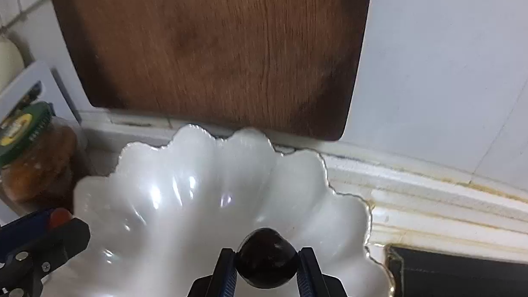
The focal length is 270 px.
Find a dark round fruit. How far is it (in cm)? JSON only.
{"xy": [267, 265], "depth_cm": 11.0}
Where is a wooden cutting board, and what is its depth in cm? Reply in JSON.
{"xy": [211, 5], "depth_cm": 13.6}
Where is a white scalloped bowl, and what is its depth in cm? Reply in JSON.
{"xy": [186, 198], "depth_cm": 25.8}
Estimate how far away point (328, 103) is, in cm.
17.0
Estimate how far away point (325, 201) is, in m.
0.219
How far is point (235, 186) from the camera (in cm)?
26.0
